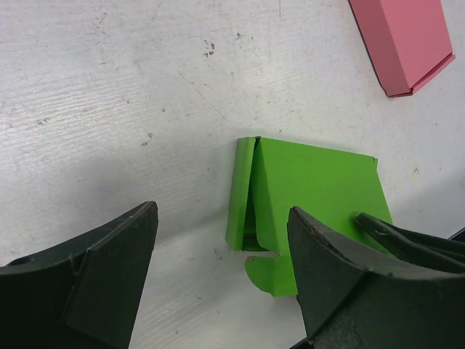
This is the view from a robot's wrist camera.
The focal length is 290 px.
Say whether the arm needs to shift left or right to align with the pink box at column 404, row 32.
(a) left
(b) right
(b) right
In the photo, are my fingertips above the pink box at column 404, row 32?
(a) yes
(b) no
(b) no
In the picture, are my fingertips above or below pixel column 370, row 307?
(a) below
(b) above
(b) above
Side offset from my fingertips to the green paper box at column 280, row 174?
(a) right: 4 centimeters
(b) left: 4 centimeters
(a) right: 4 centimeters
